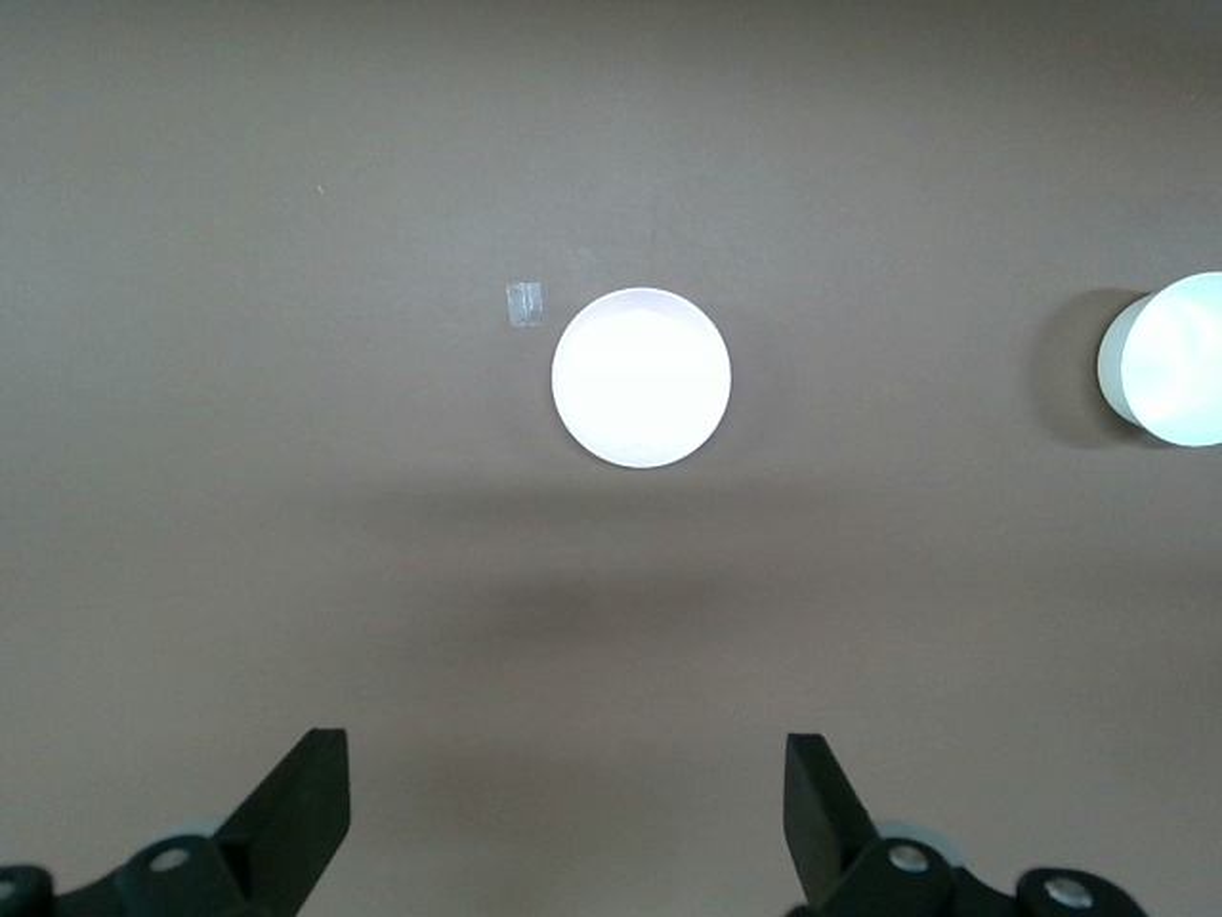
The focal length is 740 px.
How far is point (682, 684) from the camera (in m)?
0.571
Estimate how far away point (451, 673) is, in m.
0.564
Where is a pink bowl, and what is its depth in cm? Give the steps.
Location: (644, 379)
Opposite edges: (640, 289), (640, 469)
Span in pixels = 469 − 289 = 180 px
Actual span ≈ 12.4 cm
Depth = focal length × actual span / span in pixels = 740 × 12.4 / 180 = 51.0 cm
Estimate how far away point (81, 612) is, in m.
0.549
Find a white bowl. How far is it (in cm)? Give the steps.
Location: (1169, 360)
Opposite edges: (1158, 293), (1158, 438)
Span in pixels = 438 − 293 = 145 px
Actual span ≈ 10.2 cm
Depth = focal length × actual span / span in pixels = 740 × 10.2 / 145 = 52.1 cm
